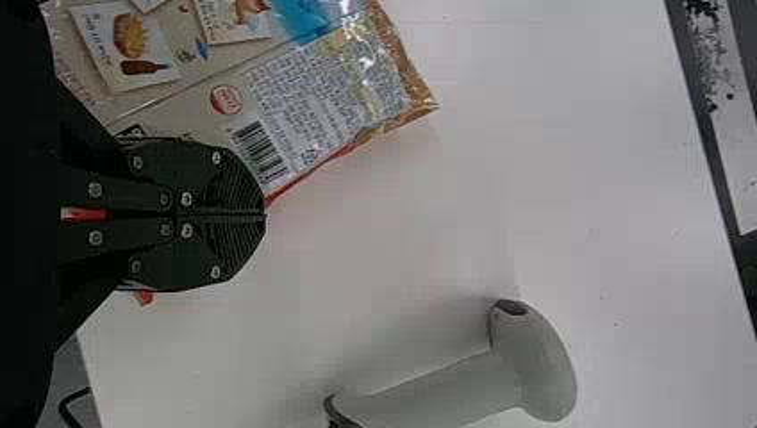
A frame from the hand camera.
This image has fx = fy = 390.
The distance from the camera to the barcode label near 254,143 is 20.0 cm.
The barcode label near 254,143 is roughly 1.6 cm across.
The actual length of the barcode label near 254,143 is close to 3.1 cm.
